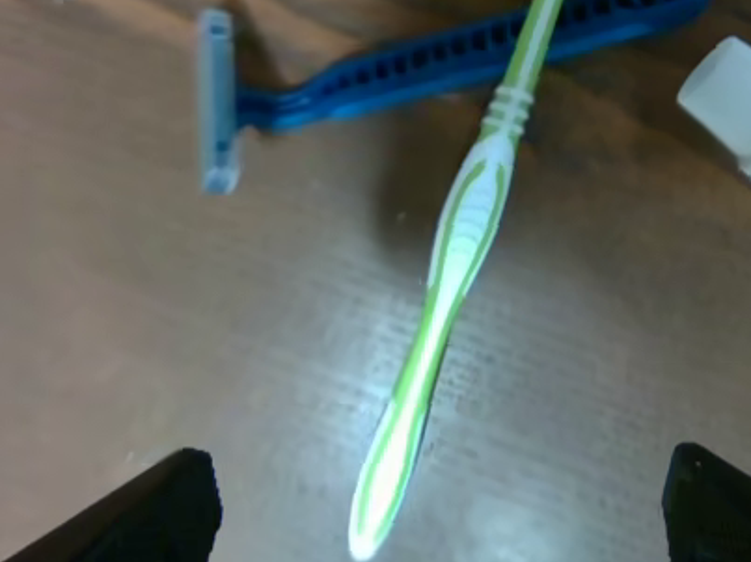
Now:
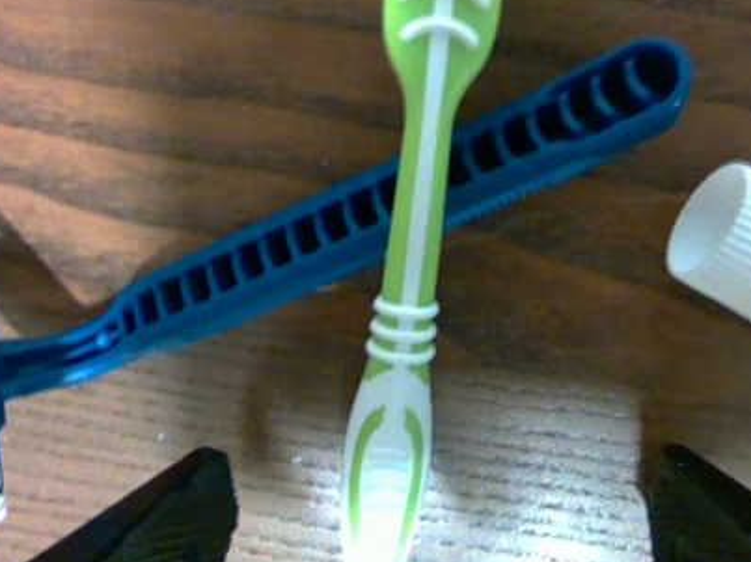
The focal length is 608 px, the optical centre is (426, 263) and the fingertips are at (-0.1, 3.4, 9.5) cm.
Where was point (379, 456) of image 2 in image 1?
[477, 190]
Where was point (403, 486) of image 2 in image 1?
[487, 211]
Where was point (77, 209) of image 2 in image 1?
[300, 17]
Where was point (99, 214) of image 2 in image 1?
[314, 23]
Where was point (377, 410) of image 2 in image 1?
[481, 161]
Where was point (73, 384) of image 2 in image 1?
[281, 128]
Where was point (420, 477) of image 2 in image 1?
[497, 211]
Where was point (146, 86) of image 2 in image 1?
out of view
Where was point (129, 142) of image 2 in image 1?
out of view
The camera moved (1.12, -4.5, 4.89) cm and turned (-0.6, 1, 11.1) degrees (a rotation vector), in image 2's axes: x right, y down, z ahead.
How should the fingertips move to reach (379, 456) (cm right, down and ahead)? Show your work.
In image 1: (477, 190)
Lens distortion: small
Without the rotation = (477, 190) rotated by (0.6, -1, -11.1) degrees = (451, 176)
Parallax in y = 176 − 456 = -280 px
Pixels from centre = 176 − 263 = -87 px
Depth = (focal length × move down − pixels from centre × move ahead) ÷ parallax = (608 × (-4.5) − (-87) × 4.89) ÷ (-280) = (-2736 − (-425.43)) ÷ (-280) = -2310.57 ÷ (-280) = 8.3 cm
Right of the camera = (x − centre x) × depth ÷ focal length = (379 − 426) × 8.3 ÷ 608 = -0.6 cm
Down from the camera = (y − centre y) × depth ÷ focal length = (456 − 263) × 8.3 ÷ 608 = 2.6 cm
From the fingertips = (right, down, depth) − fingertips = (-0.6, 2.6, 8.3) − (-0.1, 3.4, 9.5) = (-0.5, -0.8, -1.2) cm
Would closing now pinch that exact spot? maybe
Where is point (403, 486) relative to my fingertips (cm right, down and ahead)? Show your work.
In image 1: (487, 211)
Lens distortion: small
Without the rotation = (487, 211) rotated by (0.6, -1, -11.1) degrees = (465, 195)
Parallax in y = 195 − 486 = -291 px
Pixels from centre = 195 − 263 = -68 px
Depth = (focal length × move down − pixels from centre × move ahead) ÷ parallax = (608 × (-4.5) − (-68) × 4.89) ÷ (-291) = (-2736 − (-332.52)) ÷ (-291) = -2403.48 ÷ (-291) = 8.3 cm
Right of the camera = (x − centre x) × depth ÷ focal length = (403 − 426) × 8.3 ÷ 608 = -0.3 cm
Down from the camera = (y − centre y) × depth ÷ focal length = (486 − 263) × 8.3 ÷ 608 = 3.0 cm
From the fingertips = (right, down, depth) − fingertips = (-0.3, 3.0, 8.3) − (-0.1, 3.4, 9.5) = (-0.2, -0.4, -1.2) cm
Would closing now pinch that exact spot? yes
